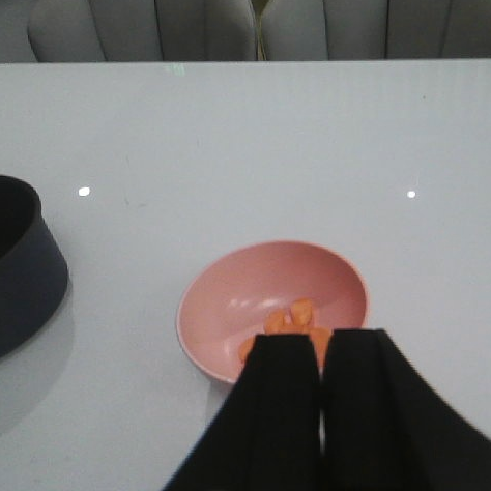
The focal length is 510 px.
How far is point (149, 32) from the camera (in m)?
1.13
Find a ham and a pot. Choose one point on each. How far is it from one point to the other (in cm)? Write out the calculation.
Ham: pixel (296, 316), depth ≈ 40.6 cm
Pot: pixel (11, 275), depth ≈ 38.2 cm
Difference in the image plane ≈ 21.4 cm
Depth difference = 40.6 - 38.2 = 2.4 cm
Total distance = √(difference in the image plane² + depth difference²) = √(21.4² + 2.4²) = 21.5 cm
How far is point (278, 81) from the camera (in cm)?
77.9
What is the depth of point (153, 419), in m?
0.36
